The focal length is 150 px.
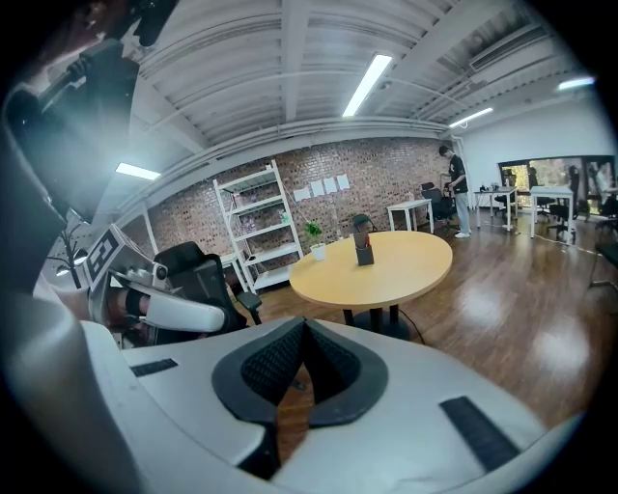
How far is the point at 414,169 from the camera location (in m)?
2.840

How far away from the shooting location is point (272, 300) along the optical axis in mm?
2021

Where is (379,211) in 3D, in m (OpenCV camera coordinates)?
(1.567, -0.723, 2.871)

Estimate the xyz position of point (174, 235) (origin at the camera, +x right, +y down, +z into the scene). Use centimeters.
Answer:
(-279.8, -20.6, 245.3)

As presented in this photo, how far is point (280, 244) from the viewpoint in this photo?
2.787 meters

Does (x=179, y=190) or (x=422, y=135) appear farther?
(x=422, y=135)

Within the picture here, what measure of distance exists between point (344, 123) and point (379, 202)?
1.736 metres

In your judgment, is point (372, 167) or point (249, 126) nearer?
point (249, 126)

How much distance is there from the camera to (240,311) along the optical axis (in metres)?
1.960

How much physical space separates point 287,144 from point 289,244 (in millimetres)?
1927

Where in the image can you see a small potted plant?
(315, 244)

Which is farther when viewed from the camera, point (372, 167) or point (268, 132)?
point (372, 167)

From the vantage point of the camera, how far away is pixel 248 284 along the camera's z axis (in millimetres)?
2193

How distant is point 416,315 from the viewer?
1.026 metres

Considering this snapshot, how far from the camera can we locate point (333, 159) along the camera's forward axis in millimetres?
2600

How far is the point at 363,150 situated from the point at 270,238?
268.5cm

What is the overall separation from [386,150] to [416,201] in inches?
51.78

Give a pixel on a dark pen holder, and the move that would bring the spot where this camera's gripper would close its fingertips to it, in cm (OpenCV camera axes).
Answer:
(364, 252), offset (29.9, -1.9, 59.7)

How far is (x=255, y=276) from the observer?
2.785m
